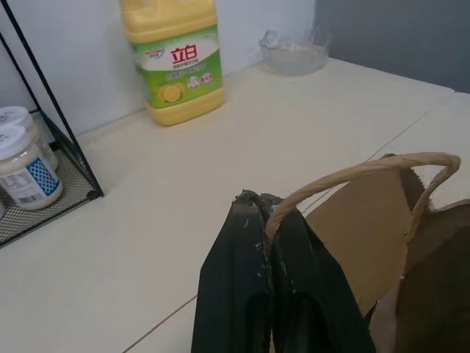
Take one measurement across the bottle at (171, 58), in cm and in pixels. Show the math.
True size ~ 13.8 cm
Endpoints: (136, 63), (218, 53)
Size in the image = sqrt((218 - 136)**2 + (63 - 53)**2) = 83 px
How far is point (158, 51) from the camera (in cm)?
43.5
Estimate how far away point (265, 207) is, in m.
0.079
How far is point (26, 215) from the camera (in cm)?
37.9
